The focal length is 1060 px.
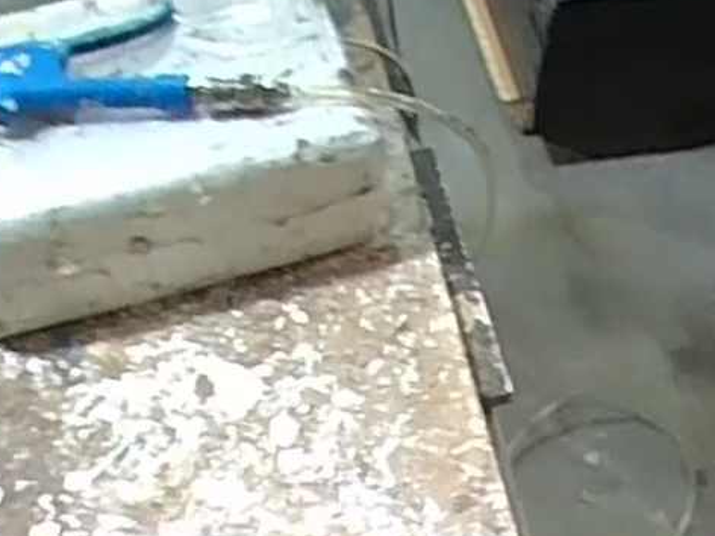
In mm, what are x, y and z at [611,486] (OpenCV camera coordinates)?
(388, 335, 1580)

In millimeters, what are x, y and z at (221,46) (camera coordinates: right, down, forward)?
(-85, -140, 685)

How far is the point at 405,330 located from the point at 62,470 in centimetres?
21.8

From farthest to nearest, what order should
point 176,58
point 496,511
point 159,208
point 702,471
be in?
point 702,471, point 176,58, point 159,208, point 496,511

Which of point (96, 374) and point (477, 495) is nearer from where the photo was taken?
point (477, 495)

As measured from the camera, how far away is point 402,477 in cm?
59.4

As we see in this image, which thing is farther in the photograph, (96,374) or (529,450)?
(529,450)

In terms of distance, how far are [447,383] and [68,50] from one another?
12.48 inches

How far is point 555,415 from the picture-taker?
1648mm

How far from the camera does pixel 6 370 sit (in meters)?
0.681

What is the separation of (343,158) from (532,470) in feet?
3.445

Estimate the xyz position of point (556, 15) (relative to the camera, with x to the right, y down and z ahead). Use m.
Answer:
(0.380, -0.480, 2.009)

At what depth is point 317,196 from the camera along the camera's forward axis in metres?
0.654

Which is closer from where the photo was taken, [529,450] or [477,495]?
[477,495]

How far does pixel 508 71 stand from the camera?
2.141m

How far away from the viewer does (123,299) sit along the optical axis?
68.8 cm

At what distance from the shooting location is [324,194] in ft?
2.143

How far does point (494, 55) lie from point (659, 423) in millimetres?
864

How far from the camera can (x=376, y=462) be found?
603 mm

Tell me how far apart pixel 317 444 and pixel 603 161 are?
1.612 metres

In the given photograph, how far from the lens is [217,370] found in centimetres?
66.2

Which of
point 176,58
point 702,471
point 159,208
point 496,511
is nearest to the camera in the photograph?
point 496,511

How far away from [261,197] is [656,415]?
3.949 ft
